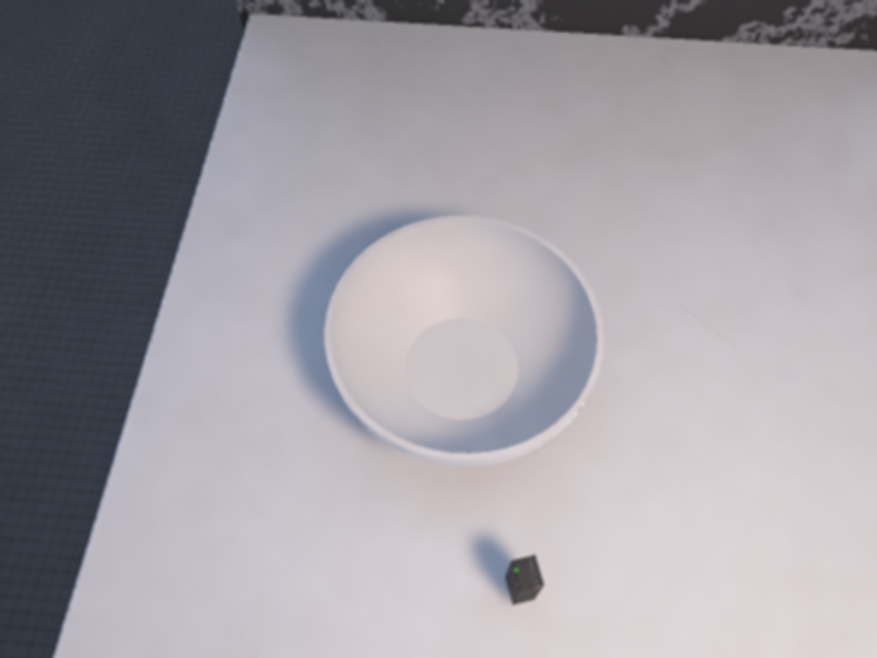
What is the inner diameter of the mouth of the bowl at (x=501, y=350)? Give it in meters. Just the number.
0.176

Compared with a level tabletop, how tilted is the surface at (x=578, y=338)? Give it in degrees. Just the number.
60

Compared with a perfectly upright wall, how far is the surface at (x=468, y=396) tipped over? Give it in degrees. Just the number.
90

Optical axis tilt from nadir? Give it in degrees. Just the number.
29

